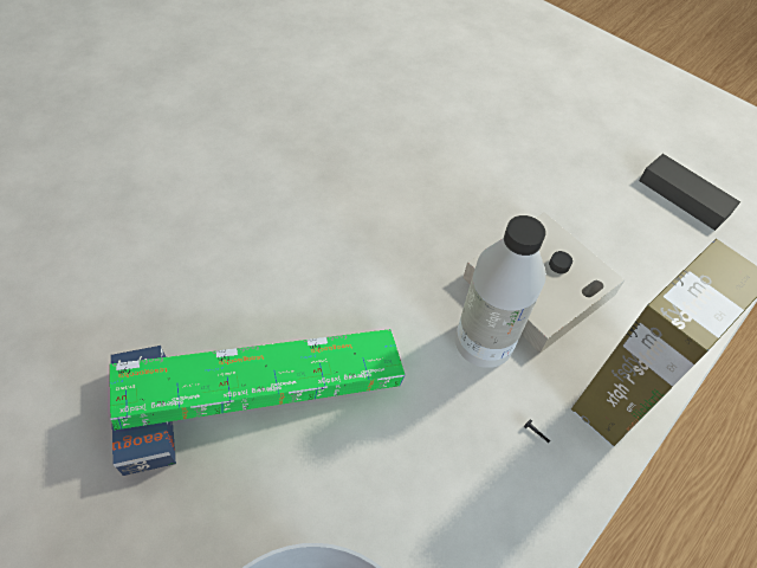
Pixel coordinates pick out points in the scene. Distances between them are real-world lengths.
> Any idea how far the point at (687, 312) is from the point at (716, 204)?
345mm
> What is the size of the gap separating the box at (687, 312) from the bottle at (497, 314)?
73mm
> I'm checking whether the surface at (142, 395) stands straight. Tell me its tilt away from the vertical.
82°
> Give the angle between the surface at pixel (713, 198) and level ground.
0°
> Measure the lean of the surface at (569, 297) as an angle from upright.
90°
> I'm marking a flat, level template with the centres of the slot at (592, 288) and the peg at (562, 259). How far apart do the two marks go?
41mm
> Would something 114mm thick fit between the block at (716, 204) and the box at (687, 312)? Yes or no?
Yes
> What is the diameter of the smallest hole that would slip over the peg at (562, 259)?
22mm
